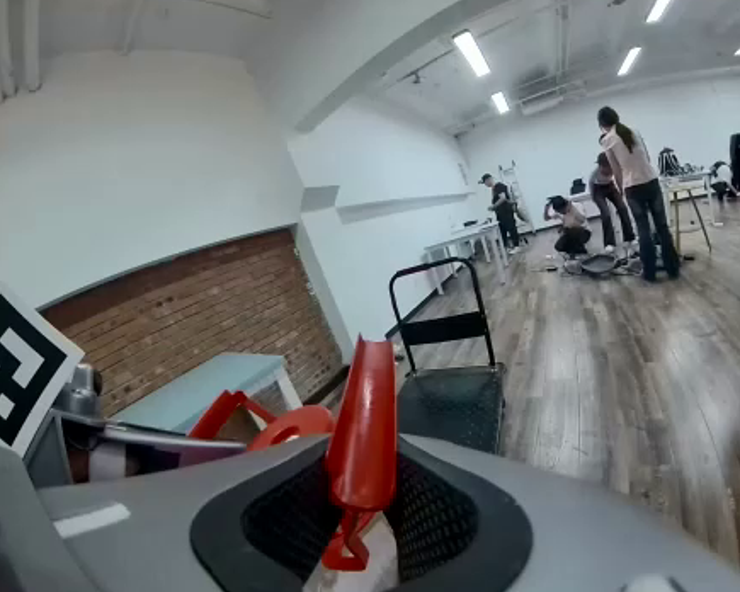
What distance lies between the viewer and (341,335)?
84.04 inches

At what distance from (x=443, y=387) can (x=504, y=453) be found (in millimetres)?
468

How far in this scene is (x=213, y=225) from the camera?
144.7 centimetres

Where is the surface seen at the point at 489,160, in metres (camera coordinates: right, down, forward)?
(2.739, -3.140, 5.290)

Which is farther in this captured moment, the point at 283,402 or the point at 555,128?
the point at 555,128

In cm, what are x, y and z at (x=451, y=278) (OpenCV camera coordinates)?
(136.0, -30.5, 417.1)

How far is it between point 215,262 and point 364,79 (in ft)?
5.202

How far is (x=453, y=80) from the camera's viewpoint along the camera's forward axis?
11.404 feet

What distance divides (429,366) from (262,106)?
2548 mm

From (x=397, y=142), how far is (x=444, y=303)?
95.76 inches

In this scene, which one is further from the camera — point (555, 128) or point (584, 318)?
point (555, 128)

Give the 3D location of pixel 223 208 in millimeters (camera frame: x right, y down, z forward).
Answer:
(-953, -584, 1506)

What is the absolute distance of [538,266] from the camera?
3.139 meters

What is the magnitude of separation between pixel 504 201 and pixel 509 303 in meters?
2.628

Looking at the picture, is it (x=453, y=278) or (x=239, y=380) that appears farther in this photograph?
(x=453, y=278)

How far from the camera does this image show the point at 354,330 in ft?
6.935

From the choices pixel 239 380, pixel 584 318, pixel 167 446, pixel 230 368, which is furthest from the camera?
pixel 584 318

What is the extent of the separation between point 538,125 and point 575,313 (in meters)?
4.981

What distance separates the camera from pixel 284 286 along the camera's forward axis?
6.273 ft

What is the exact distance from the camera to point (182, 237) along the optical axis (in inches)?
51.02

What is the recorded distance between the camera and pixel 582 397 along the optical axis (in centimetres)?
102.1

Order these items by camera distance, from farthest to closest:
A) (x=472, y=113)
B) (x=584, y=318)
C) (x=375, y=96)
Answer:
(x=472, y=113), (x=375, y=96), (x=584, y=318)

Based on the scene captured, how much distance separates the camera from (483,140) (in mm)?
5183
